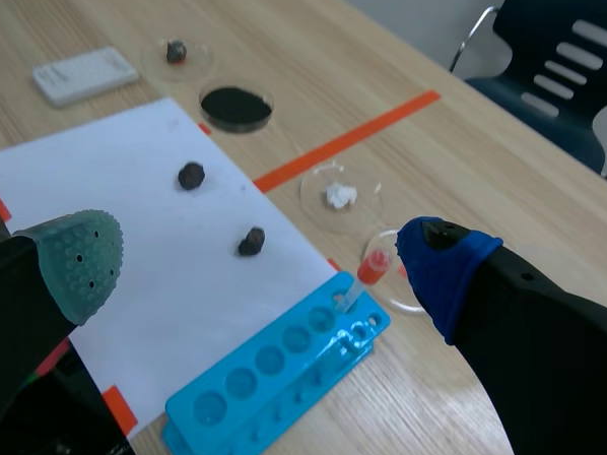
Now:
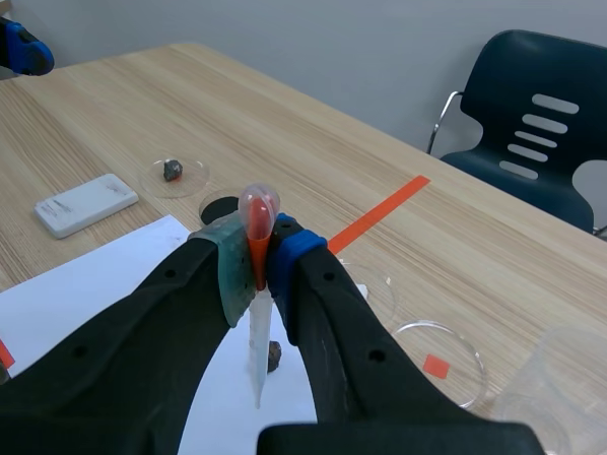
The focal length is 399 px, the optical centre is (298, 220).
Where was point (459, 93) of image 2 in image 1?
[494, 10]
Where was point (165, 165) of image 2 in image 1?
[169, 45]
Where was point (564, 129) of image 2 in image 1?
[599, 65]
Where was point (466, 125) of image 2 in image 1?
[495, 48]
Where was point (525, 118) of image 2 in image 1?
[559, 47]
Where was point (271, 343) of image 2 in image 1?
[254, 230]
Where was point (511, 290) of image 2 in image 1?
[498, 213]
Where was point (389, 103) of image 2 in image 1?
[417, 13]
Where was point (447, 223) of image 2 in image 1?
[449, 141]
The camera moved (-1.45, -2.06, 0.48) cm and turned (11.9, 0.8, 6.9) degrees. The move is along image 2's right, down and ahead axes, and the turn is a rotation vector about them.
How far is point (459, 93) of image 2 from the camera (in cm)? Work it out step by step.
Match in image 1: (494, 10)
Lens distortion: small
With the camera's turn undone = (494, 10) rotated by (-11.9, -0.8, -6.9) degrees = (451, 88)
Disparity in x = 451 - 459 = -8 px, too small to triangulate
Depth ~ 106.7 cm
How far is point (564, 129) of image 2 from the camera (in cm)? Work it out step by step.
Match in image 1: (599, 65)
Lens distortion: small
With the camera's turn undone = (599, 65) rotated by (-11.9, -0.8, -6.9) degrees = (557, 124)
Disparity in x = 557 - 564 = -7 px, too small to triangulate
Depth ~ 101.9 cm
